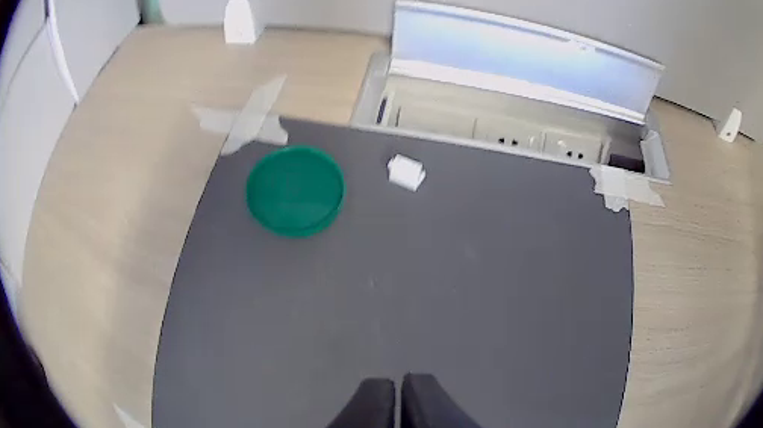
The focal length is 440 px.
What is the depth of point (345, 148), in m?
0.380
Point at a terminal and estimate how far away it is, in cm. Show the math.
Location: (406, 174)
Edge pixels: (388, 166), (424, 179)
Span in pixels = √((424 − 388)² + (179 − 166)²) = 38 px
Actual span ≈ 3.1 cm
Depth = focal length × actual span / span in pixels = 440 × 3.1 / 38 = 35.9 cm
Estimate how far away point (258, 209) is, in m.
0.335
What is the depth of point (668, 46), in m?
0.376
